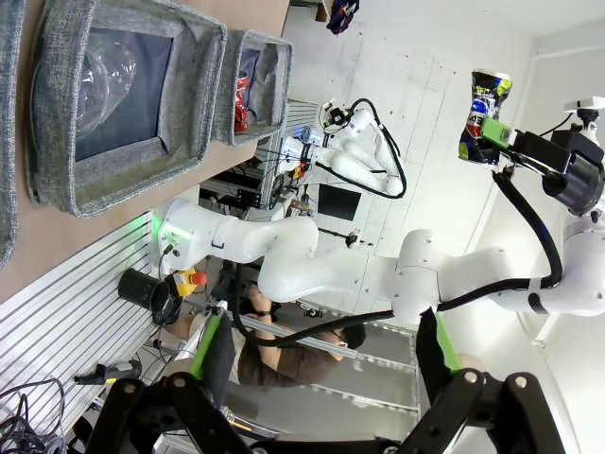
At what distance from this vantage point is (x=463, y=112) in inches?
123.13

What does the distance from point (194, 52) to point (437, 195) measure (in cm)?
343.5

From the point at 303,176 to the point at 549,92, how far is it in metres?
2.402

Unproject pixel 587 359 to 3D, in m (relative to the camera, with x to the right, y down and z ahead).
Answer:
(1.575, 0.710, 1.346)

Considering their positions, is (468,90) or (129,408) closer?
(129,408)

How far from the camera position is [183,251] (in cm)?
85.7

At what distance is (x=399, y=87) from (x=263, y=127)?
2878 millimetres

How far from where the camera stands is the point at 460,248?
11.961ft

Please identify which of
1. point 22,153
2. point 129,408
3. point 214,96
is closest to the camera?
point 129,408

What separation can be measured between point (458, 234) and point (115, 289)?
3.610 metres

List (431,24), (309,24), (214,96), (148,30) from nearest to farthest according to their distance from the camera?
(148,30)
(214,96)
(431,24)
(309,24)

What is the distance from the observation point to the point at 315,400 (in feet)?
9.522

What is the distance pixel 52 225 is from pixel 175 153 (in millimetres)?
235

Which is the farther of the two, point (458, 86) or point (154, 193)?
point (458, 86)

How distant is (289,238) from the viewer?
2.779 ft

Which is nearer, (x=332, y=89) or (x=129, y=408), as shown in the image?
(x=129, y=408)

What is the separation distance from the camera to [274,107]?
2.624ft

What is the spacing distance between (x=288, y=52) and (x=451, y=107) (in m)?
2.971

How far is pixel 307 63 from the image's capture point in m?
3.321

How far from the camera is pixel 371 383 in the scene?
322.9cm

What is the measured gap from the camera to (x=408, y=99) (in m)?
3.213

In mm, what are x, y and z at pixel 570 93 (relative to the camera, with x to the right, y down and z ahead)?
(2161, -1138, 2026)

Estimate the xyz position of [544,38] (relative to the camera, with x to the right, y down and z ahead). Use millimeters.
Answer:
(2421, -1965, 2446)
